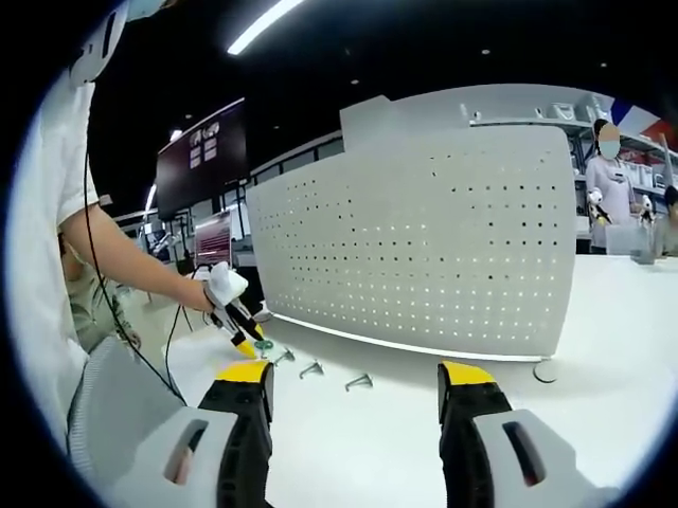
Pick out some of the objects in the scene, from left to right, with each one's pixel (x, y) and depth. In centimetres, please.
- large black monitor: [198, 166], 68.0 cm
- white pegboard: [463, 240], 30.0 cm

